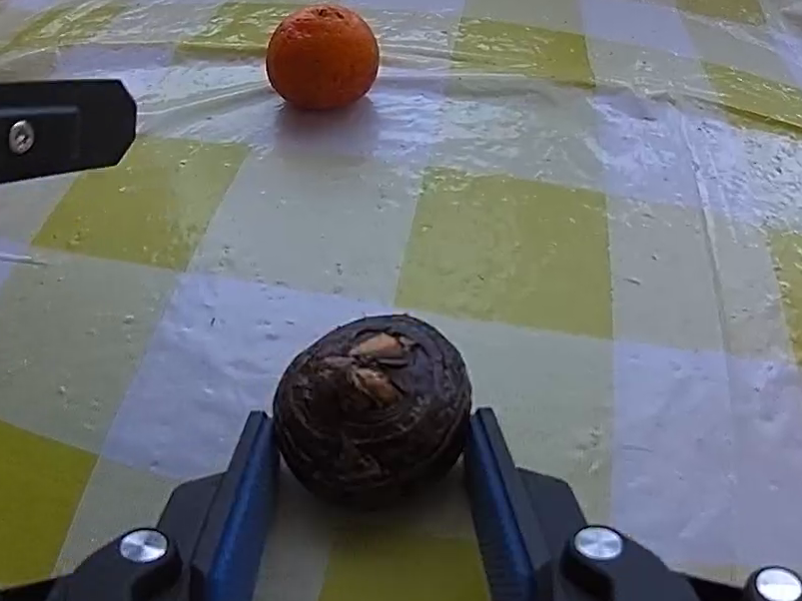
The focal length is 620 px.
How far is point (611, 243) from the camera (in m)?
0.166
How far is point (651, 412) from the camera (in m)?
0.132
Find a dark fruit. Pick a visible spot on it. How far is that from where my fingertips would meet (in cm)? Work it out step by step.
Where the fingertips would meet: at (379, 449), depth ~ 12.9 cm
Dark fruit: at (372, 407), depth ~ 10.9 cm
Ahead = object depth - fingertip depth = 10.9 - 12.9 = -2.0 cm
Right of the fingertips ~ -0.1 cm
Down from the fingertips ~ -1.4 cm
Total distance = sqrt(ahead**2 + right**2 + down**2) = sqrt((-2.0)**2 + (-0.1)**2 + (-1.4)**2) = 2.4 cm
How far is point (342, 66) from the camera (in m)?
0.192
